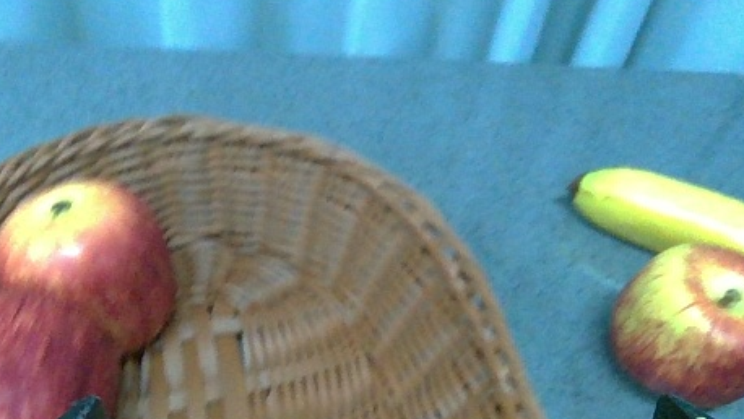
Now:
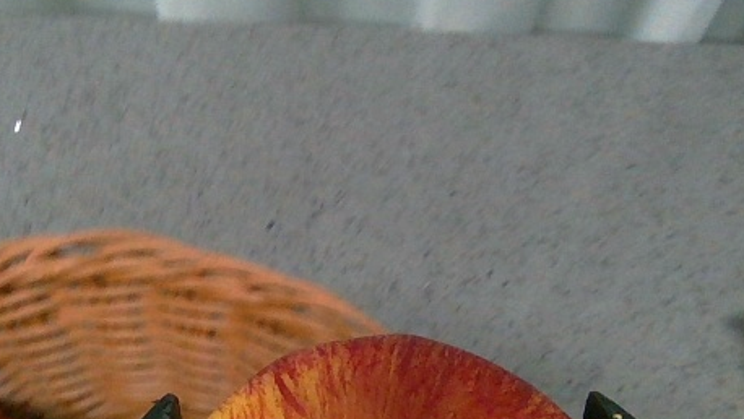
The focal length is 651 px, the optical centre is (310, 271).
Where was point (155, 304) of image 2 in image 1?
[220, 153]
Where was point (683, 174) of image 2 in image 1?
[523, 129]
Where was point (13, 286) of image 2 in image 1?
[136, 141]
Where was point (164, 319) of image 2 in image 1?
[225, 163]
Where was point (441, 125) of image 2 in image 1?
[367, 105]
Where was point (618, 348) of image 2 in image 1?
[491, 213]
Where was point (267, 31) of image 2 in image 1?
[242, 55]
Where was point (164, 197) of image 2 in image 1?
hidden
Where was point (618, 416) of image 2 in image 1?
on the gripper
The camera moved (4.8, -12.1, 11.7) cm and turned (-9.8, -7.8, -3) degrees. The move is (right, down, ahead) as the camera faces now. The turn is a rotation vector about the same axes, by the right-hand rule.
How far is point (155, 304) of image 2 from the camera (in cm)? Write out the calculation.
Same point in image 1: (220, 153)
Lens distortion: small
With the camera's turn undone = (220, 153) rotated by (9.8, 7.8, 3) degrees = (317, 32)
Shift in y = 32 - 304 = -272 px
Pixels from centre = 32 - 271 = -239 px
Depth = (focal length * move down - pixels from centre * move ahead) / shift = (651 * (-12.1) - (-239) * 11.7) / (-272) = (-7877.1 - (-2796.3)) / (-272) = -5080.8 / (-272) = 18.7 cm
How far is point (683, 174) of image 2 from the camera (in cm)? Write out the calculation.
Same point in image 1: (523, 129)
Lens distortion: small
With the camera's turn undone = (523, 129) rotated by (9.8, 7.8, 3) degrees = (653, 9)
Shift in y = 9 - 174 = -165 px
Pixels from centre = 9 - 271 = -262 px
Depth = (focal length * move down - pixels from centre * move ahead) / shift = (651 * (-12.1) - (-262) * 11.7) / (-165) = (-7877.1 - (-3065.4)) / (-165) = -4811.7 / (-165) = 29.2 cm
